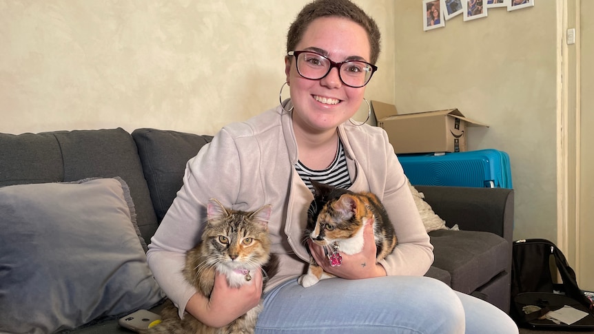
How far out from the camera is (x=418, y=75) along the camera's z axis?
3641 millimetres

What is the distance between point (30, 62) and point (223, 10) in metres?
1.09

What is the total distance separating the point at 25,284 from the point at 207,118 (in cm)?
135

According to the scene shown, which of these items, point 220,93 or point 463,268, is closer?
point 463,268

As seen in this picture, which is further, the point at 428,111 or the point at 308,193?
the point at 428,111

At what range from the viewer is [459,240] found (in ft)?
6.98

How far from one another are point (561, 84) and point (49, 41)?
10.9 feet

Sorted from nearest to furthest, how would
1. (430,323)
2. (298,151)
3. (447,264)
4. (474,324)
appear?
(430,323) < (474,324) < (298,151) < (447,264)

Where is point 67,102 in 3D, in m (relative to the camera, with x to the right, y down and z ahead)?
(-0.97, -0.27, 1.63)

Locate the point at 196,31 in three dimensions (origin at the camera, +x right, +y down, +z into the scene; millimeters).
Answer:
(-552, -748, 2143)

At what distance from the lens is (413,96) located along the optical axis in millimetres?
3680

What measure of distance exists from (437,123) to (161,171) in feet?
6.92

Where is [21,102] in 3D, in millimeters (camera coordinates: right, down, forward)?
(-1068, -248, 1506)

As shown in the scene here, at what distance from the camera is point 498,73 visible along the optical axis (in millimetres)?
3176

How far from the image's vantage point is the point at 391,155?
4.28ft

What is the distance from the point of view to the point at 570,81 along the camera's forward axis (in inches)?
118

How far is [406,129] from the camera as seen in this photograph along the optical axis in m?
3.09

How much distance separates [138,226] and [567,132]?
3156 millimetres

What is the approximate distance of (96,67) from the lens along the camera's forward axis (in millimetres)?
1720

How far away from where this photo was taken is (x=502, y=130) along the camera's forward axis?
3.18m

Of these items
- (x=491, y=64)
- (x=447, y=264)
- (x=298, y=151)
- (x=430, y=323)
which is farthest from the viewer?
(x=491, y=64)

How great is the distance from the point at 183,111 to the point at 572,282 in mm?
2693

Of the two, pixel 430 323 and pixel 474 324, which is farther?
pixel 474 324
